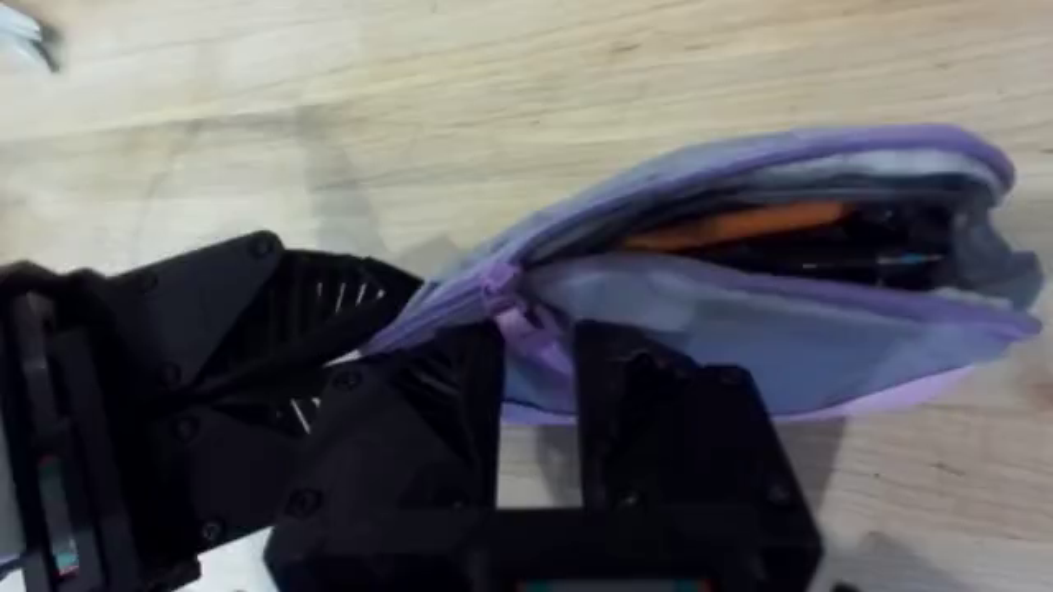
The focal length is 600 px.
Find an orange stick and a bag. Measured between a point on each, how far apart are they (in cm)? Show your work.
Orange stick: at (742, 222), depth ≈ 19.7 cm
Bag: at (774, 313), depth ≈ 18.7 cm
Gap in the image plane ≈ 3.0 cm
Depth gap = 19.7 - 18.7 = 1.0 cm
Straight-line distance = sqrt(gap in the image plane^2 + depth gap^2) = sqrt(3.0^2 + 1.0^2) = 3.2 cm
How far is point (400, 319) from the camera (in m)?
0.199
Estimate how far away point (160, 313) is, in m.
0.181
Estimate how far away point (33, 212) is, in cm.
40.9
